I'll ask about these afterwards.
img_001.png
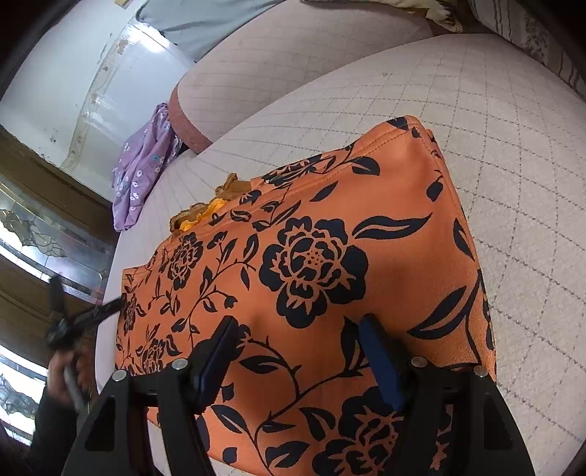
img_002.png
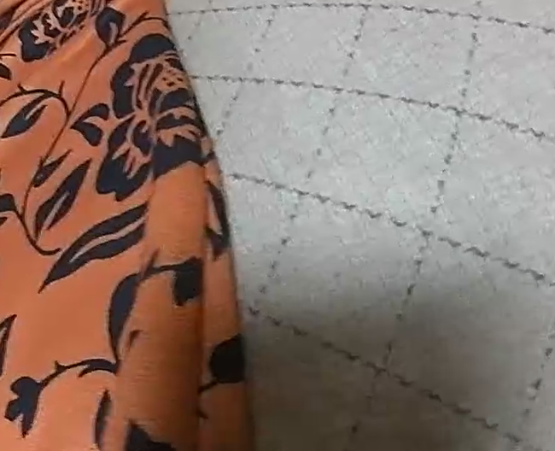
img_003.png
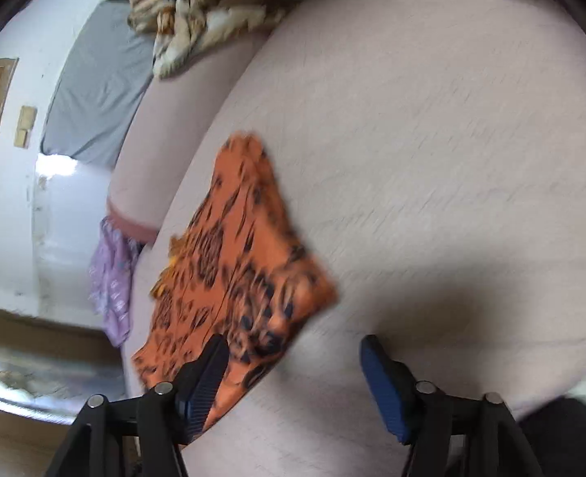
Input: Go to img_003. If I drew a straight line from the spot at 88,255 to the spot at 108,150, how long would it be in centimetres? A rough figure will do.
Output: 60 cm or so.
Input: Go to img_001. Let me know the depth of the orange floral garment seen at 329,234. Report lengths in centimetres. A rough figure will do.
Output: Roughly 14 cm from the viewpoint.
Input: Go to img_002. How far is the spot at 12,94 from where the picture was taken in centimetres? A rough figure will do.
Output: The depth is 22 cm.
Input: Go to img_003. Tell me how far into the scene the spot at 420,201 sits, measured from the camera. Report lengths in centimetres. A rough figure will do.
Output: Estimated at 12 cm.
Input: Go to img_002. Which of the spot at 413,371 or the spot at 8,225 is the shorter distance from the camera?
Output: The spot at 413,371 is closer to the camera.
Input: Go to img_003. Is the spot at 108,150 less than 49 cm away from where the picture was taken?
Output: no
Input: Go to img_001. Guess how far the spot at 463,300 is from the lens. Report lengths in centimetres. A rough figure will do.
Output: It's roughly 8 cm from the lens.
